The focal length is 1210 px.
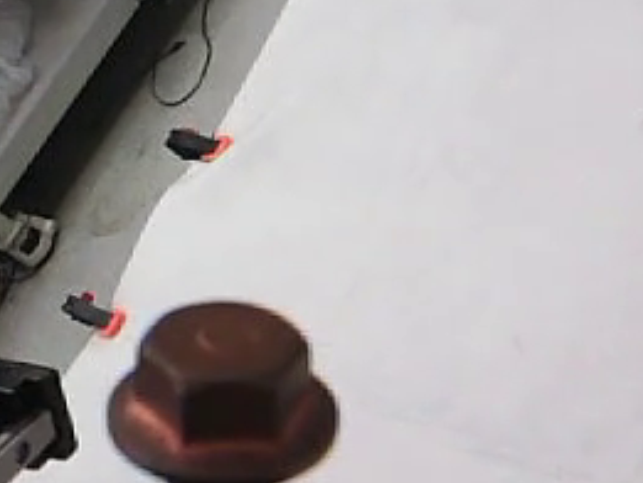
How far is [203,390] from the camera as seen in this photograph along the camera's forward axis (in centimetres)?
9.9

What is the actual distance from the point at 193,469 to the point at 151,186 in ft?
7.450

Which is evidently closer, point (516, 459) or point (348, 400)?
point (516, 459)

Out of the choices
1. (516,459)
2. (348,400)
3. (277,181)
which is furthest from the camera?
(277,181)

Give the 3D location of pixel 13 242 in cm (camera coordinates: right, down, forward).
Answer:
(-64.0, 0.3, 249.4)

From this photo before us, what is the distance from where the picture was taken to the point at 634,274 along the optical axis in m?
0.474

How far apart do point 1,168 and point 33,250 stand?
7.25 inches

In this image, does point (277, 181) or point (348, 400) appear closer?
point (348, 400)

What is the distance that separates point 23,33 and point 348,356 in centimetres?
218.3

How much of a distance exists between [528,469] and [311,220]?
0.708ft

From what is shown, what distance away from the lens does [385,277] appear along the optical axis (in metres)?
0.570

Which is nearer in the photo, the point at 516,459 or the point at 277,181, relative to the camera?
the point at 516,459

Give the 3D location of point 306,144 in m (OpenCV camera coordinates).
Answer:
(-0.008, -0.054, 0.676)

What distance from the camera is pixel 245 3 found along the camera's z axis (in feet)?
8.164

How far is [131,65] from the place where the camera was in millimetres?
2705

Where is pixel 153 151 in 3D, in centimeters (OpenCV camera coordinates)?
(-33.3, -17.9, 240.9)

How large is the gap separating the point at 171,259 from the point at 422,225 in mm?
187

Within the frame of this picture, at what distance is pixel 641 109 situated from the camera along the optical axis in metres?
0.521

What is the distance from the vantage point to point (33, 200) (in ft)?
8.740

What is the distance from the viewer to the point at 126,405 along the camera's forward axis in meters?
0.105

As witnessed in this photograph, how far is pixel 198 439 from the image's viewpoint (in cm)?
10.0

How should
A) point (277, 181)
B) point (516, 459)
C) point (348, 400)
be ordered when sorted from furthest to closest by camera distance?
point (277, 181) > point (348, 400) > point (516, 459)

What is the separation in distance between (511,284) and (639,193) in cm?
6.2
